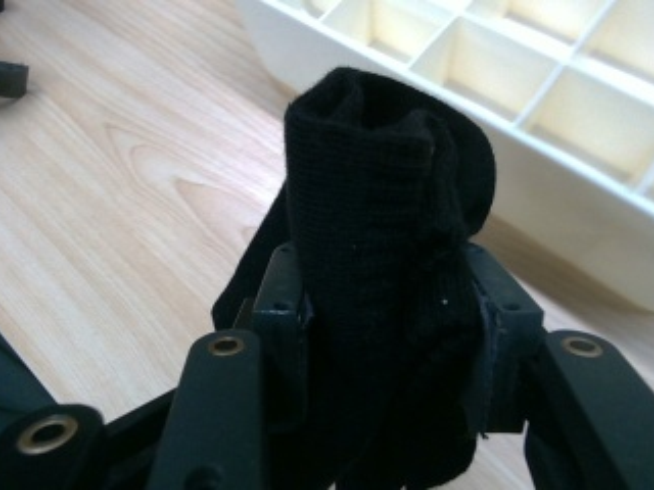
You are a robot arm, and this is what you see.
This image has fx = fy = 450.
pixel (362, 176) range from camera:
0.068 m
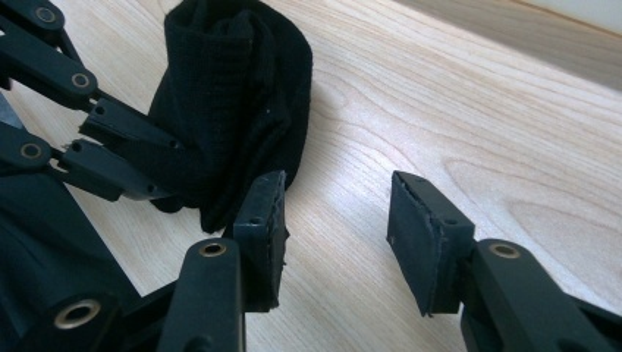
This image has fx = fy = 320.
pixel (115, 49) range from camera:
0.219 m
